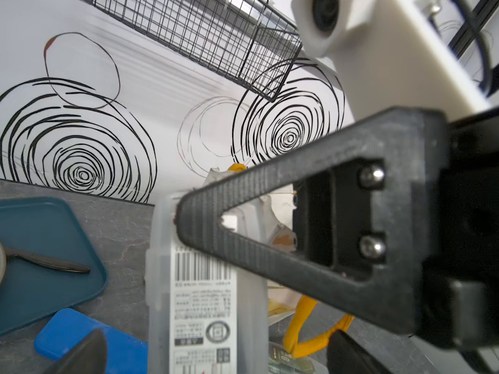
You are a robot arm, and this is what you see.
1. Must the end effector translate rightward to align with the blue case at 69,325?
no
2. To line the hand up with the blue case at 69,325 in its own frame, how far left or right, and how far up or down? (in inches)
left 7, down 6
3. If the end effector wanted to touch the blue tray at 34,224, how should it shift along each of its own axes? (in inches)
left 12, down 4, forward 10
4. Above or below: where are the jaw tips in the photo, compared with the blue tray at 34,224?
below
